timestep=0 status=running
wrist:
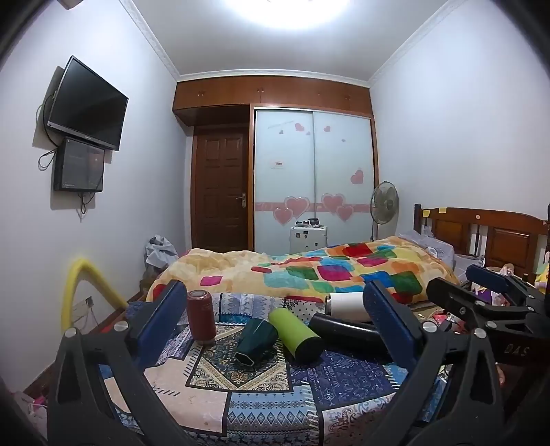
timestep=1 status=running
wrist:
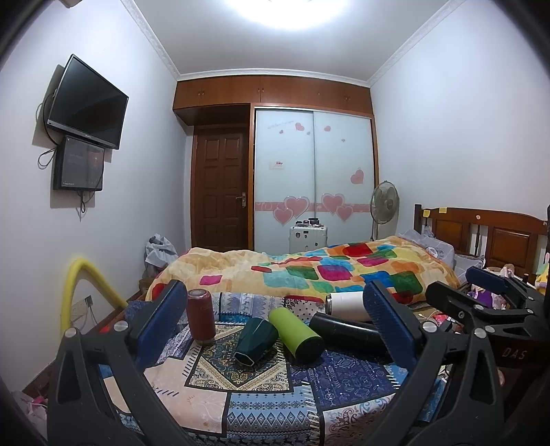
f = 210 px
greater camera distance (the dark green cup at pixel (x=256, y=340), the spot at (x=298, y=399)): The dark green cup at pixel (x=256, y=340).
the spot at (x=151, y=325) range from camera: 0.07 meters.
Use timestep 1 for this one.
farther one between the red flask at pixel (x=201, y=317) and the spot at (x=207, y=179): The spot at (x=207, y=179).
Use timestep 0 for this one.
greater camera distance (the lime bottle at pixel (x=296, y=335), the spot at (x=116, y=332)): The lime bottle at pixel (x=296, y=335).
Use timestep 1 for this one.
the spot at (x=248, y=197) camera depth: 2.30 meters.
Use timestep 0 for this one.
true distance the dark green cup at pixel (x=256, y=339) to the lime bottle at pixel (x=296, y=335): 0.08 meters.
